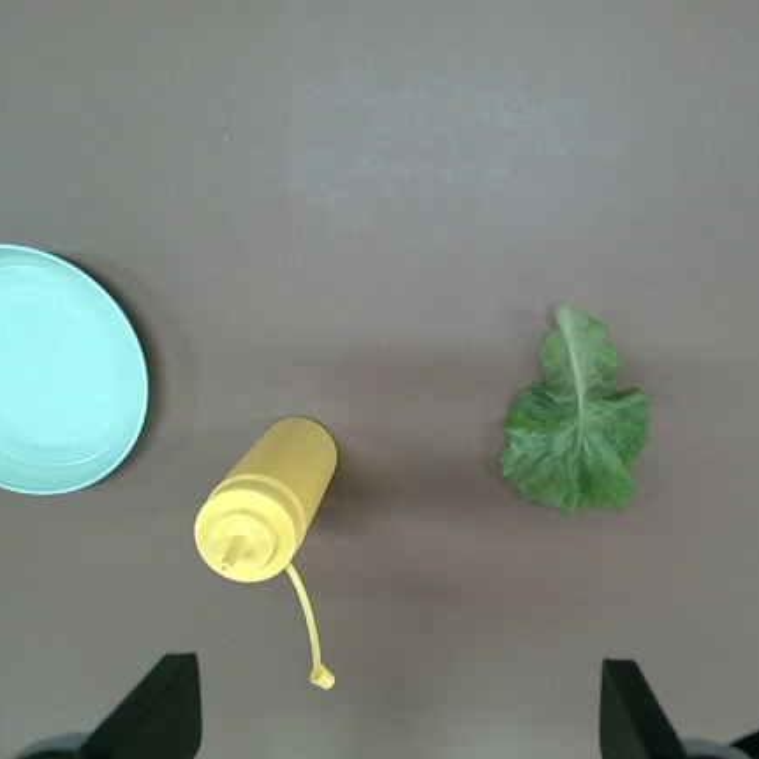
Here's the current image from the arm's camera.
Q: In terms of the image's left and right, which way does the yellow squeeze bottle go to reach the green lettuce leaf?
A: right
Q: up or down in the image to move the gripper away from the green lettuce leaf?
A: down
